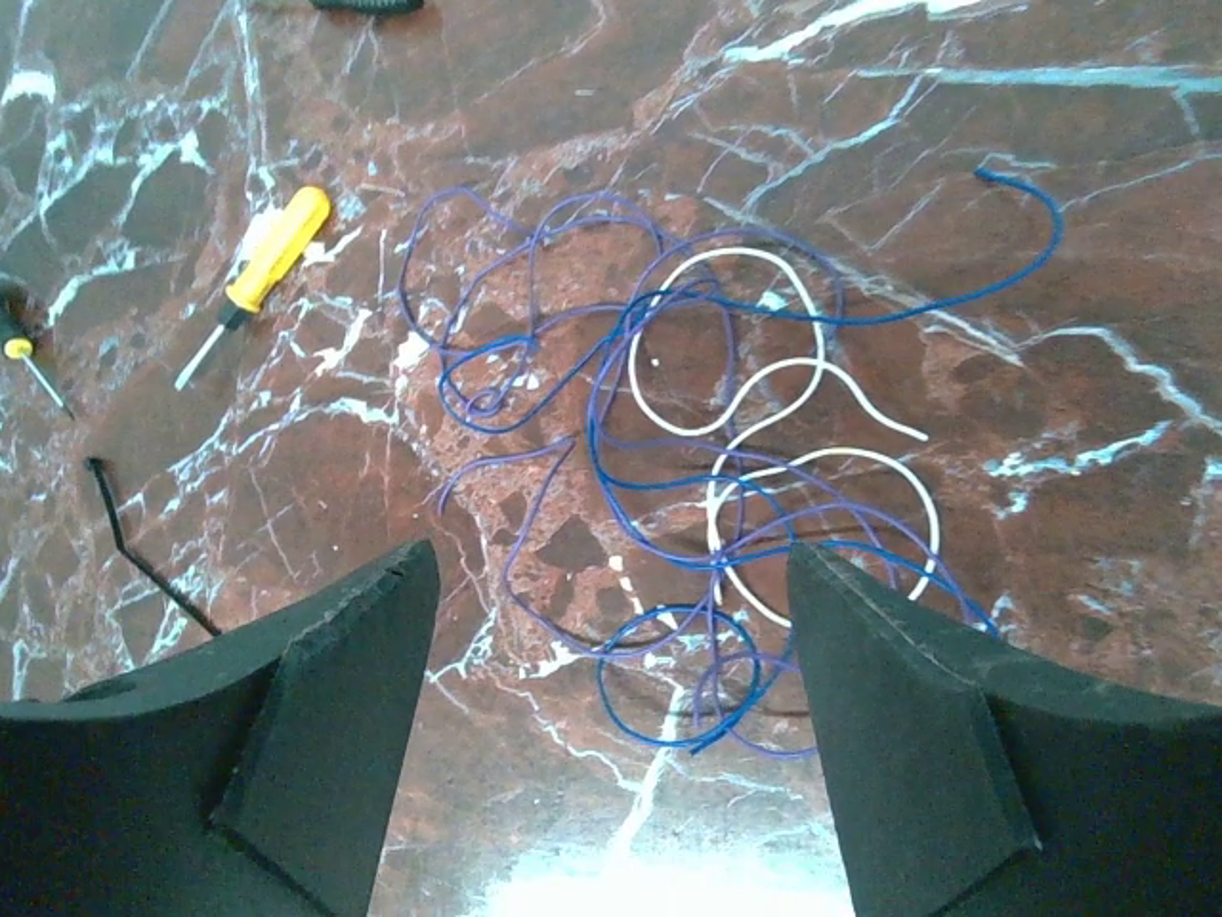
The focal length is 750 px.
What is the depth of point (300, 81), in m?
0.419
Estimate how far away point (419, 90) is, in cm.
38.3
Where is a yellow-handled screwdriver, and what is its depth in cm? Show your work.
Pixel: (294, 228)
Edge pixels: (177, 390), (322, 190)
Span in the image = √((322 - 177)² + (390 - 190)²) = 247 px
Physical span ≈ 13.4 cm
Depth = focal length × physical span / span in the image = 750 × 13.4 / 247 = 40.7 cm
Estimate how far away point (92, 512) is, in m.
0.435
